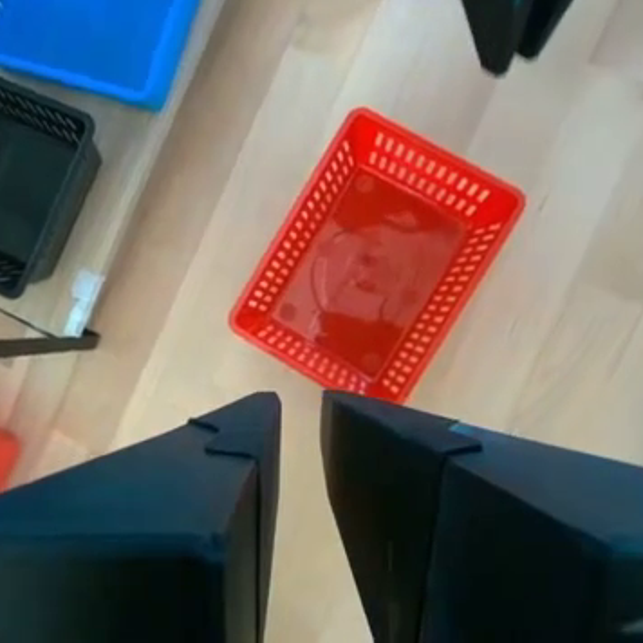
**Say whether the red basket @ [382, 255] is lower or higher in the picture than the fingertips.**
higher

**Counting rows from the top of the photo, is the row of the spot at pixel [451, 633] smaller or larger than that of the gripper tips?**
larger

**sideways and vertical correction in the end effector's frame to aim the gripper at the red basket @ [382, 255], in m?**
right 0.088 meters, down 0.038 meters

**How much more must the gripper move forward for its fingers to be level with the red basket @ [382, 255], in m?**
0.302 meters

